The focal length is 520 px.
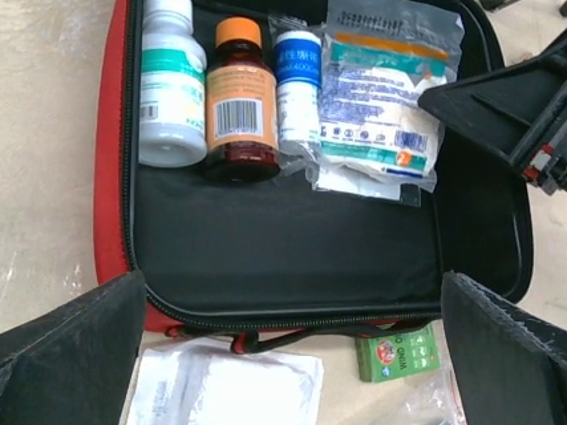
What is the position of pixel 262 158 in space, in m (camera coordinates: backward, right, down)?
(-0.296, -0.012, -0.031)

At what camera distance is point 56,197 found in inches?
11.50

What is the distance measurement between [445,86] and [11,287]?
0.272 meters

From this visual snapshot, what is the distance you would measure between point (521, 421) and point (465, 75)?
1.085 ft

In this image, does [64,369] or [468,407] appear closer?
[64,369]

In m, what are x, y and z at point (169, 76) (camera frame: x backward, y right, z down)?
(-0.282, -0.061, -0.073)

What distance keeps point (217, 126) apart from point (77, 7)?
4.71 inches

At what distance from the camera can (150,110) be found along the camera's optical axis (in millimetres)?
275

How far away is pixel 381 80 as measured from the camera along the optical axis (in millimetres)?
358

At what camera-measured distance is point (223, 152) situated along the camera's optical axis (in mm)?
297

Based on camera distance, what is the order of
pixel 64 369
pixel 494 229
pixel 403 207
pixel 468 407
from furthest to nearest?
pixel 403 207 → pixel 494 229 → pixel 468 407 → pixel 64 369

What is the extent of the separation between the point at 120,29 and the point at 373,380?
0.254 m

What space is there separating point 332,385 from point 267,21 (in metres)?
0.251

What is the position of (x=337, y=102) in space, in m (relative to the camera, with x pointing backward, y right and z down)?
(-0.353, 0.038, -0.075)

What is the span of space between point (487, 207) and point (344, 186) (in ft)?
0.338

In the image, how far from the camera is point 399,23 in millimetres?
360

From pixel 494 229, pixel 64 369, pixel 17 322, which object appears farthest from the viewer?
pixel 494 229

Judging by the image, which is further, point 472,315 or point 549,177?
point 549,177

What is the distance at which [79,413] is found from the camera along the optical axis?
4.31 inches

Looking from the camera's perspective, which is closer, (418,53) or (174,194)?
(174,194)

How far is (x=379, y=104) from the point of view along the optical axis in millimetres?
354

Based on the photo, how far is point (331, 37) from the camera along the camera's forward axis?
36.8 cm

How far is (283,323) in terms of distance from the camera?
24.2cm
